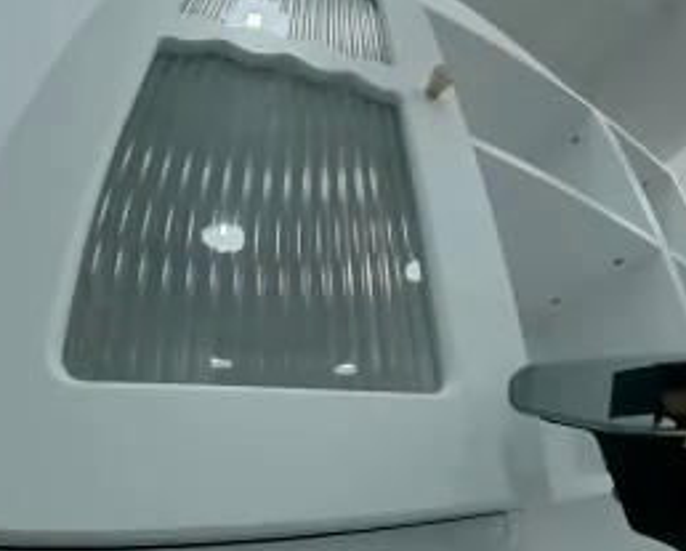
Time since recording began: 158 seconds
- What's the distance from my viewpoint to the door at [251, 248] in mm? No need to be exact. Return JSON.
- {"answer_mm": 206}
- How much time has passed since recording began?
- 158 seconds
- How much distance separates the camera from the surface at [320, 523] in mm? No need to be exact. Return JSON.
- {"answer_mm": 137}
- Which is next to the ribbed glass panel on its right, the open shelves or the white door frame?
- The white door frame is right next to the ribbed glass panel.
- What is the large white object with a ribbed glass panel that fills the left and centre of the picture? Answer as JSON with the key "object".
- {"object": "cabinet door"}
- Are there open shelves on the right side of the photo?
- Yes, there are open shelves on the right side.
